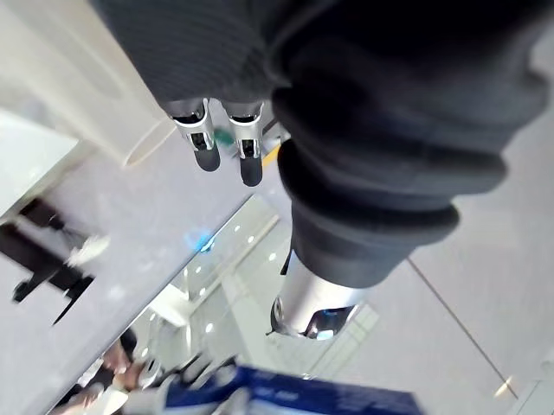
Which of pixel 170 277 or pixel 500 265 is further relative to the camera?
pixel 500 265

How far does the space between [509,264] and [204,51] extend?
117.4 cm

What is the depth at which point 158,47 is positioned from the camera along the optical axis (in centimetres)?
7.7

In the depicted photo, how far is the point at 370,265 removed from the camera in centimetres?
10.1

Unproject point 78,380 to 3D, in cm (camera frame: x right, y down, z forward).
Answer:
(-46.5, 37.0, 59.9)

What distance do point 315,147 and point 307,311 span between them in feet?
0.348

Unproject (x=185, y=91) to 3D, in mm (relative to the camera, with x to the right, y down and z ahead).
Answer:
(-36, -46, 96)

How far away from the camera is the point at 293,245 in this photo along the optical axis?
0.126 m

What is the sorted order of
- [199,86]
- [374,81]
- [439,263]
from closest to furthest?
[374,81]
[199,86]
[439,263]

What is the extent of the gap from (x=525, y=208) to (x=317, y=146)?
3.782ft

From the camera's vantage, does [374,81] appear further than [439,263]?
No

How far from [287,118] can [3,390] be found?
857mm

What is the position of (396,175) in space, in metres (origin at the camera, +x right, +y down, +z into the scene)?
(0.027, -0.010, 0.064)

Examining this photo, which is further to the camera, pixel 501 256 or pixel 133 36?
pixel 501 256

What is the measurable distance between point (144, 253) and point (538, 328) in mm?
1422

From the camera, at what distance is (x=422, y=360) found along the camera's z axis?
2.956 feet

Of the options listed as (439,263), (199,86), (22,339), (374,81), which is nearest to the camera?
(374,81)

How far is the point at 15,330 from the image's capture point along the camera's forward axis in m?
0.538

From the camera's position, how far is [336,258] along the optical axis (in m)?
0.102

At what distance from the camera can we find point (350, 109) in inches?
2.38

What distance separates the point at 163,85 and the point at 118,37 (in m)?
0.020

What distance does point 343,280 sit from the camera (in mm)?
114

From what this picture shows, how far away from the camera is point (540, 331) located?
1.033 metres
